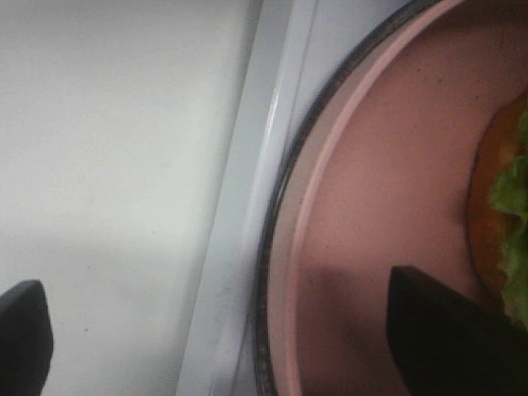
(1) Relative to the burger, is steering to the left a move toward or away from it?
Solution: away from
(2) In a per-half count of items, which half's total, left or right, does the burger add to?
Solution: right
